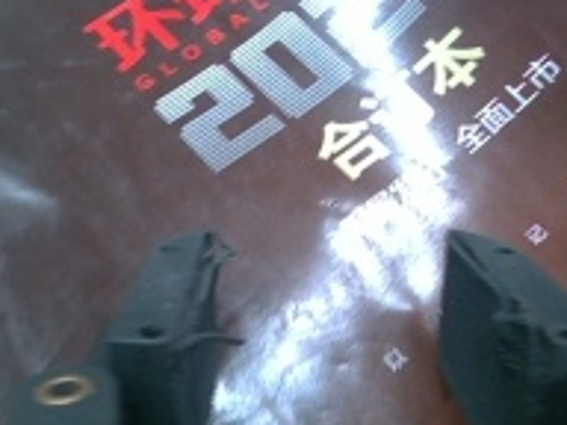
**Please tell me the depth of the surface at (311, 358) as seen from the camera. [cm] Roughly is fine.**
10

**Please tell me the depth of the surface at (7, 149) as seen from the camera. [cm] Roughly is fine.**
11

**Please tell me the depth of the surface at (491, 119) as seen from the camera. [cm] Roughly is fine.**
14

**Please tell me the depth of the surface at (255, 376) as seen from the camera. [cm] Roughly is fine.**
9

